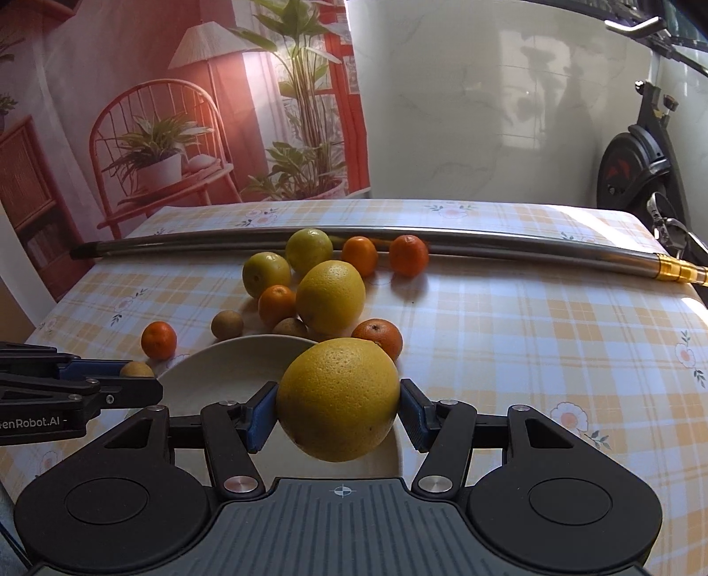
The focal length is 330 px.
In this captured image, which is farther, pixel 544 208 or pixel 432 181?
pixel 432 181

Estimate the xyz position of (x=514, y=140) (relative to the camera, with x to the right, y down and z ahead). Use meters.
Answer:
(0.726, -0.703, 1.099)

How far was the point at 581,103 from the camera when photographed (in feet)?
2.842

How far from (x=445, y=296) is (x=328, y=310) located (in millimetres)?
113

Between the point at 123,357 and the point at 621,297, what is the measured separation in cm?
52.2

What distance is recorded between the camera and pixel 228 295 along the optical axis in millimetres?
344

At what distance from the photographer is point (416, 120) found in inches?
45.83

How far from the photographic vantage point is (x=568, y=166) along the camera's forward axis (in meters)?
1.074

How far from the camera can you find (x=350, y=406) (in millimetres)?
106

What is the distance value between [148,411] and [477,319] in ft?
0.829

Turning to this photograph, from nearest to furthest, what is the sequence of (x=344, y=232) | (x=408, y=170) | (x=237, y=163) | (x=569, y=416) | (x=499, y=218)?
1. (x=569, y=416)
2. (x=344, y=232)
3. (x=499, y=218)
4. (x=237, y=163)
5. (x=408, y=170)

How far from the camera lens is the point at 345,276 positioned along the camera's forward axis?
25.7 centimetres

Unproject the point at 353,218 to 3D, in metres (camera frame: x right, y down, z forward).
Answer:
(0.020, -0.123, 0.431)

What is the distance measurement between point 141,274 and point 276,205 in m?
0.237

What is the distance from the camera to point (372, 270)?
0.325m

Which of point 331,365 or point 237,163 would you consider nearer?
point 331,365

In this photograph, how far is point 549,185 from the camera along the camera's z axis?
1165 millimetres
